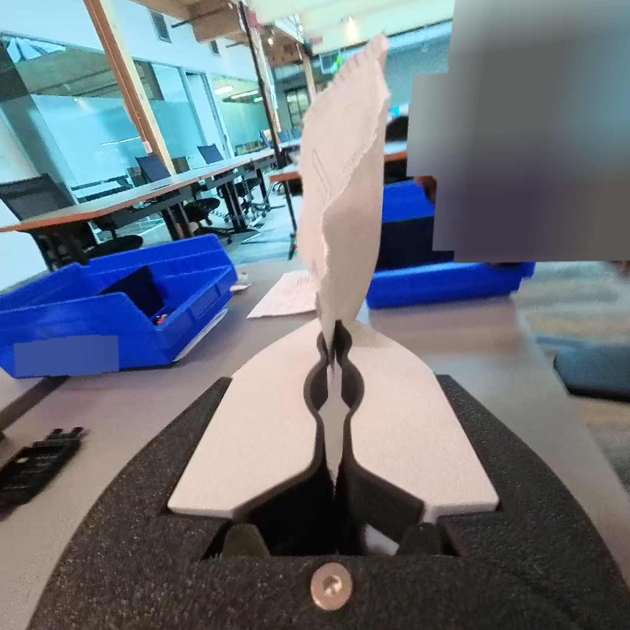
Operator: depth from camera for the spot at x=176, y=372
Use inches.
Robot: 16.8 inches
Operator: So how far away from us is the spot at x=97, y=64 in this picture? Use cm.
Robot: 543.2 centimeters
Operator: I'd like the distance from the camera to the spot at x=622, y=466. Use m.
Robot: 0.861 meters
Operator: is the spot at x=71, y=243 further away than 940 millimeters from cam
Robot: yes
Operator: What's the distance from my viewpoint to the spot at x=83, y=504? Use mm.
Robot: 272 millimeters
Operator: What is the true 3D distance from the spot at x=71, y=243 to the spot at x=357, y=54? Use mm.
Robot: 2699 millimeters
